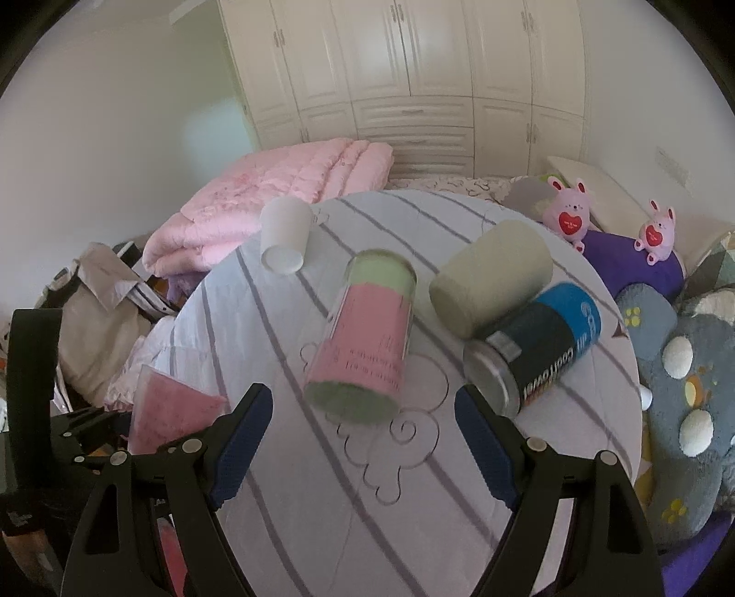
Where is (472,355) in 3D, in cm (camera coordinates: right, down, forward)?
(7.4, 2.8, 18.0)

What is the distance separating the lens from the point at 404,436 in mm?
194

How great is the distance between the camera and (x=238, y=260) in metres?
0.384

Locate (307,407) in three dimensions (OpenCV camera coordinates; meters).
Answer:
(-0.045, 0.076, 0.222)

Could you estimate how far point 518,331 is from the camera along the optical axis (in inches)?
6.60

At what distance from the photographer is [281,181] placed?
1024 millimetres

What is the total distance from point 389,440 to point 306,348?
0.385 feet

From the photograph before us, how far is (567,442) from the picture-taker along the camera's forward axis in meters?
0.158

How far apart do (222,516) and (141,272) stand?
1.962 m

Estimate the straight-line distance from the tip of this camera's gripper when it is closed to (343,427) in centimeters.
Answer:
9.3

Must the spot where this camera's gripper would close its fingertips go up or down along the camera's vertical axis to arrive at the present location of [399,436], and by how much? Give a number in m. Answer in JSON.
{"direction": "down", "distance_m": 0.053}

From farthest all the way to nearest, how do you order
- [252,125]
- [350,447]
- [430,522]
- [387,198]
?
[252,125], [387,198], [350,447], [430,522]

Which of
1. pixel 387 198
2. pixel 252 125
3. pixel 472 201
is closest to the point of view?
pixel 472 201

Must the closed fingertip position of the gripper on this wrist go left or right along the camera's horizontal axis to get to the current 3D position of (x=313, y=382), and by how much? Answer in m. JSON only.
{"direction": "left", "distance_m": 0.032}

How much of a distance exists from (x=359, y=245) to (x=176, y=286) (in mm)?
1169

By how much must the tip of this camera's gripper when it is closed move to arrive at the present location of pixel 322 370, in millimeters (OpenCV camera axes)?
(-26, -2, 45)

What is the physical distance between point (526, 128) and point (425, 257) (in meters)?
1.812

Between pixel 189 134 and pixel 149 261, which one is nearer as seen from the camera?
pixel 149 261

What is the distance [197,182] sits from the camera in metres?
2.222

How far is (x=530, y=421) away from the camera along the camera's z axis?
0.586 feet

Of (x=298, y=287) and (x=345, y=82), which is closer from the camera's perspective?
(x=298, y=287)

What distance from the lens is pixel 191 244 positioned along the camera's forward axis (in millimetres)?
929

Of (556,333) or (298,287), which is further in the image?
(298,287)

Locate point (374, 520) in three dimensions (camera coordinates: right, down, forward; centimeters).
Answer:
(0.8, 13.9, 15.5)

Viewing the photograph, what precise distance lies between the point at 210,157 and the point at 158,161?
24.78 inches

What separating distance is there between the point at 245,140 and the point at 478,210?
3250mm

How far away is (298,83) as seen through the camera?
4.708ft
